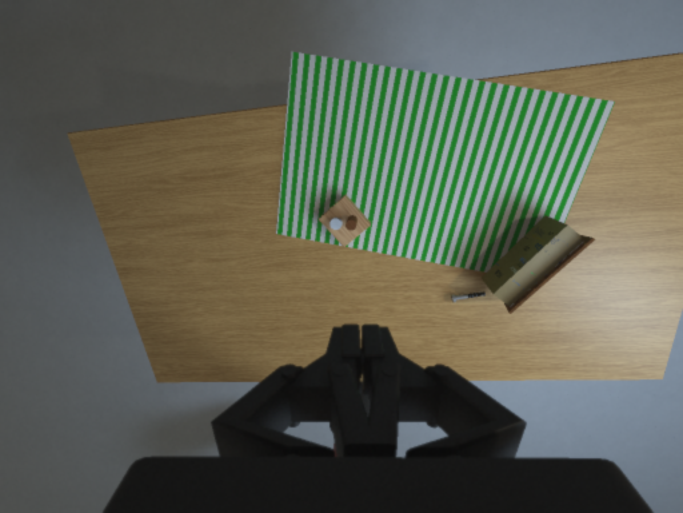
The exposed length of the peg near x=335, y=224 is 0.8 cm.
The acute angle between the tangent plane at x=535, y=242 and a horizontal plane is 90°.
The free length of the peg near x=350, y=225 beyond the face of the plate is 3.2 cm.
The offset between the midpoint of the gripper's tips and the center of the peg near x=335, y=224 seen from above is 7.4 cm.
